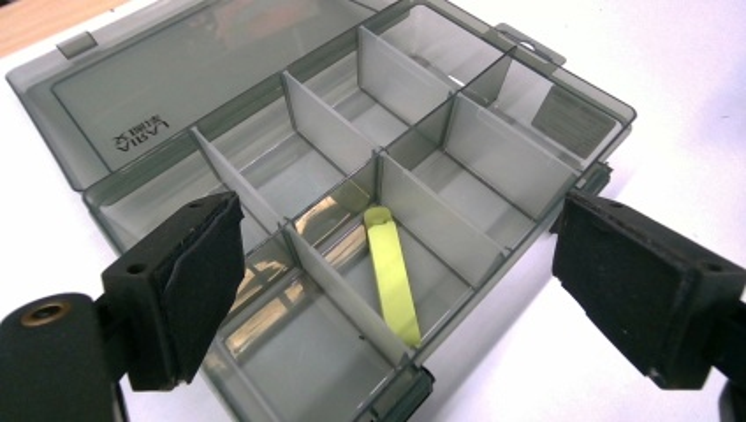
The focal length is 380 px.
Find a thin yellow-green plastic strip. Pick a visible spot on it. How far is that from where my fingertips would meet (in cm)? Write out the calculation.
Where the fingertips would meet: pixel (407, 217), depth ≈ 11.2 cm
Thin yellow-green plastic strip: pixel (394, 292), depth ≈ 16.0 cm
Ahead = object depth − fingertip depth = 16.0 − 11.2 = 4.8 cm
Right of the fingertips ≈ -0.1 cm
Down from the fingertips ≈ 3.2 cm
Straight-line distance = √(ahead² + right² + down²) = √(4.8² + (-0.1)² + 3.2²) = 5.8 cm
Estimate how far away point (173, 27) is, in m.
0.244
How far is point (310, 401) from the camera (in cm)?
14.6
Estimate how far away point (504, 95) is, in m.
0.212
